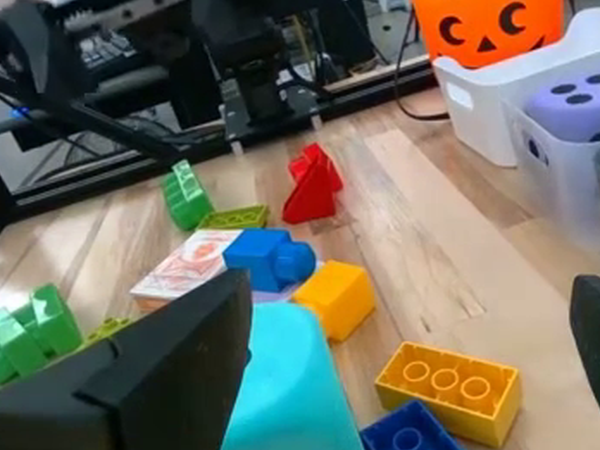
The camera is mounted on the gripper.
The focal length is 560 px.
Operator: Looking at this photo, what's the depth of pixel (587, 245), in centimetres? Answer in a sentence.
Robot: The camera is separated from pixel (587, 245) by 35.5 centimetres.
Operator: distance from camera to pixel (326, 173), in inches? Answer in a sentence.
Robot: From where the picture was taken, pixel (326, 173) is about 19.6 inches away.
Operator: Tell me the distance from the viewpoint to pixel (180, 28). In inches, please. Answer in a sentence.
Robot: The distance between the lens and pixel (180, 28) is 13.5 inches.
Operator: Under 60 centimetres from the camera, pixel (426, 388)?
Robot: Yes
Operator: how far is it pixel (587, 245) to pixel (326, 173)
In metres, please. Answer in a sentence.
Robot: The distance from pixel (587, 245) to pixel (326, 173) is 0.226 metres.
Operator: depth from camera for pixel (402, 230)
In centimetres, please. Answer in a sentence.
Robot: Pixel (402, 230) has a depth from the camera of 44.7 centimetres.
